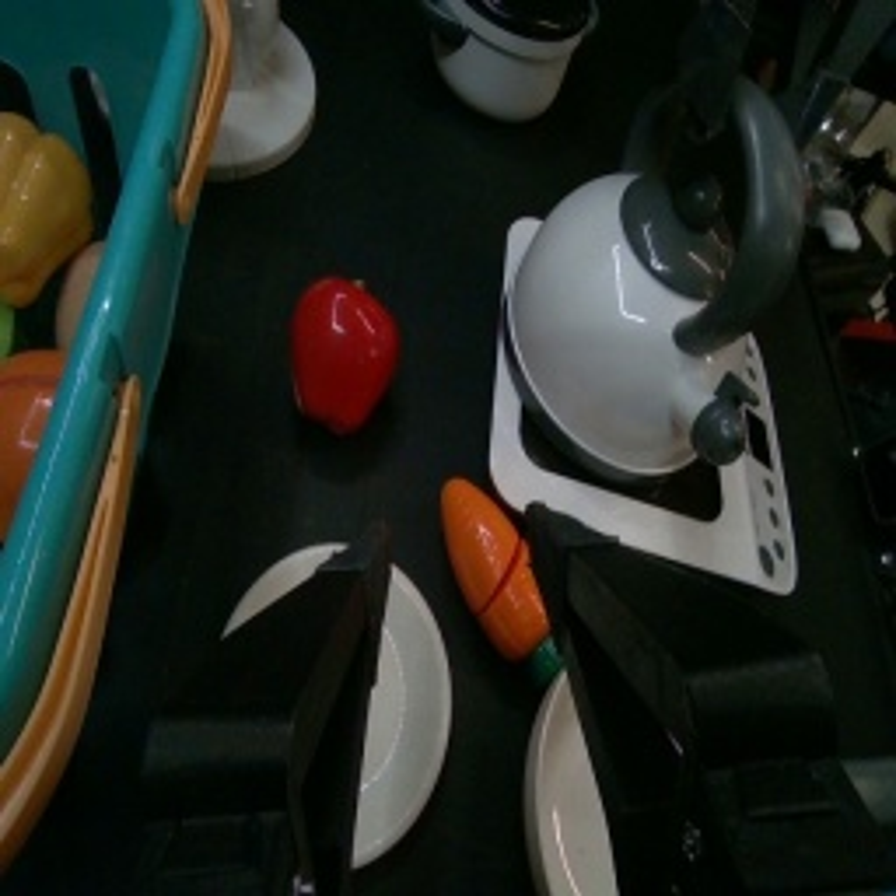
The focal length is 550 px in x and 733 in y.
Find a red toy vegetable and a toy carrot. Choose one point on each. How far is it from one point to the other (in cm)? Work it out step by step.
Red toy vegetable: pixel (344, 355), depth ≈ 25.2 cm
Toy carrot: pixel (498, 572), depth ≈ 23.9 cm
Difference in the image plane ≈ 10.0 cm
Depth difference = 25.2 - 23.9 = 1.3 cm
Straight-line distance = √(difference in the image plane² + depth difference²) = √(10.0² + 1.3²) = 10.1 cm
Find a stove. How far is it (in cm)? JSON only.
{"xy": [666, 509], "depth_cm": 27.8}
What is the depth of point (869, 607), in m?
0.320
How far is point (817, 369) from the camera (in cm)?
38.8
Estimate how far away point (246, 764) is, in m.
0.069
